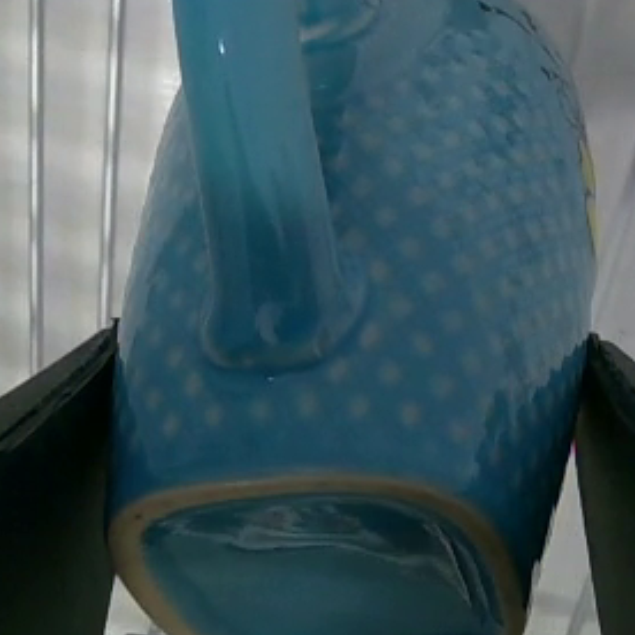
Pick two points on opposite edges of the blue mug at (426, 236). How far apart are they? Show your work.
Actual size: about 6.6 cm
Edges: (146, 206), (595, 254)
Apparent size = sqrt((595 - 146)^2 + (254 - 206)^2) = 452 px
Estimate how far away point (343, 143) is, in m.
0.119
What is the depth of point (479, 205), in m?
0.119
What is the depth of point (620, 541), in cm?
12.0
